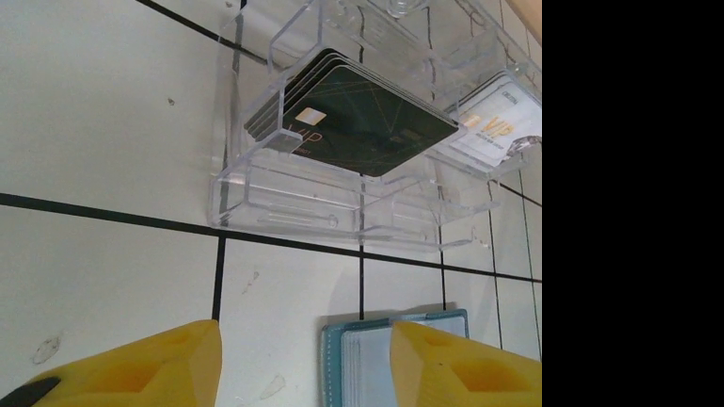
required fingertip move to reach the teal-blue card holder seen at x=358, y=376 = Right 3.1 centimetres / down 10.2 centimetres / forward 7.1 centimetres
